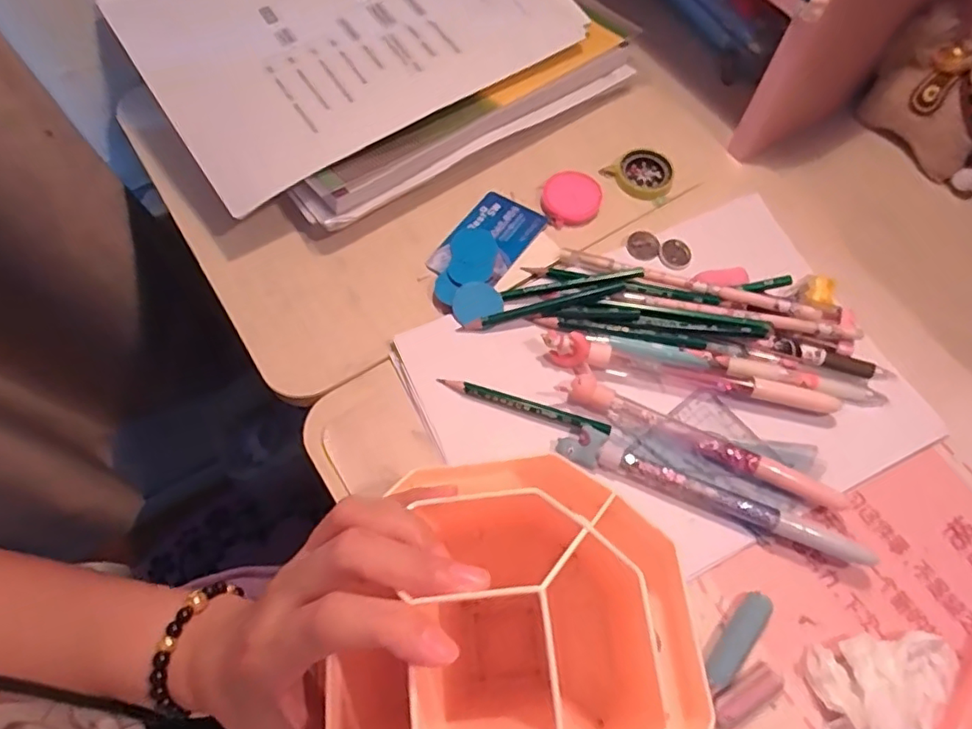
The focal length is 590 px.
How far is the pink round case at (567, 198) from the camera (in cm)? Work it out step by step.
Edges: (540, 198), (602, 198)
True size across the view ≈ 4.7 cm
Apparent size = 602 − 540 = 62 px
Depth = focal length × true size / apparent size = 590 × 4.7 / 62 = 44.7 cm
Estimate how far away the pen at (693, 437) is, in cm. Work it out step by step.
Edges: (568, 382), (843, 509)
True size across the view ≈ 18.7 cm
Apparent size = √((843 − 568)² + (509 − 382)²) = 303 px
Depth = focal length × true size / apparent size = 590 × 18.7 / 303 = 36.4 cm
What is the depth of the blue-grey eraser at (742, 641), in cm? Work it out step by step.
Edges: (769, 598), (712, 693)
True size across the view ≈ 6.0 cm
Apparent size = √((769 − 712)² + (693 − 598)²) = 111 px
Depth = focal length × true size / apparent size = 590 × 6.0 / 111 = 31.9 cm
